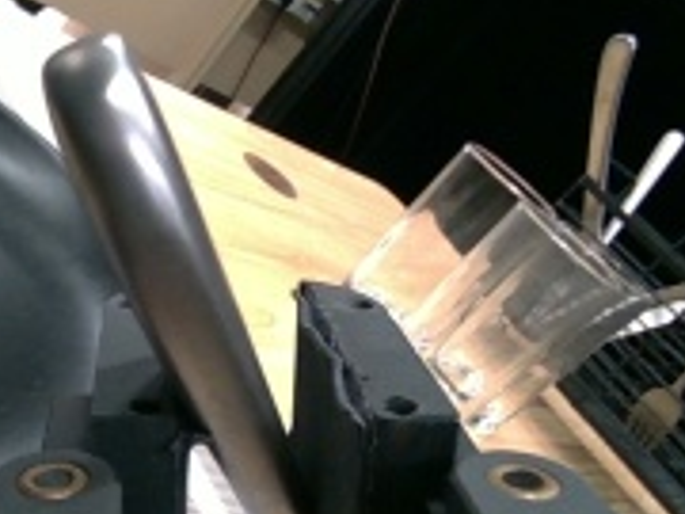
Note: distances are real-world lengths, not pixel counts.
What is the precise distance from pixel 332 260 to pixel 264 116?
126.9 centimetres

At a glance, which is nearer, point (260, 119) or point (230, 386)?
point (230, 386)

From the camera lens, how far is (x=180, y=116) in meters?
0.555

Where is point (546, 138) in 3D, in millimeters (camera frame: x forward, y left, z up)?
(1509, -330, 196)

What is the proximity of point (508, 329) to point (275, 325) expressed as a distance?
0.347ft

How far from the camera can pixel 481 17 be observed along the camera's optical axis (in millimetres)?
1610

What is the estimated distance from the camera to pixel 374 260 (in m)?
0.477

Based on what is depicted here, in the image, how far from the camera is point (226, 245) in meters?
0.429

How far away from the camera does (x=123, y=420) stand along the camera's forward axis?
3.05 inches

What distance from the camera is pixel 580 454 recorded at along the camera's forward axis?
58.2cm

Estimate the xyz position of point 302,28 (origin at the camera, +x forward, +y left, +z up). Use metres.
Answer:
(2.169, 0.112, 0.581)

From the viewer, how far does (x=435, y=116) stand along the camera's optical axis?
1.634 metres

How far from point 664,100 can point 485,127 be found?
28.6 cm

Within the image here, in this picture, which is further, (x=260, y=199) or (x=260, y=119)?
(x=260, y=119)

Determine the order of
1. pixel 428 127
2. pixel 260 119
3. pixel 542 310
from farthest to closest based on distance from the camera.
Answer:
pixel 260 119 → pixel 428 127 → pixel 542 310

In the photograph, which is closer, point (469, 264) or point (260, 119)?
point (469, 264)

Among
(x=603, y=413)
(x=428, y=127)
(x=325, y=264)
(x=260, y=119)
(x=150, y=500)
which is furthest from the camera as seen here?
(x=260, y=119)

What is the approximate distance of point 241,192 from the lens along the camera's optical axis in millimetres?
516

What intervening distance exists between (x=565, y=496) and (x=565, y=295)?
0.329 metres

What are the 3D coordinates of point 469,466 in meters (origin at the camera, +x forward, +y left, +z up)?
(0.078, -0.011, -0.019)

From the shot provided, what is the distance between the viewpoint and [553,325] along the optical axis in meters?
0.399

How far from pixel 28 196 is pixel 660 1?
4.434 ft

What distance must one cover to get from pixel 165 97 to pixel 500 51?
1125 mm
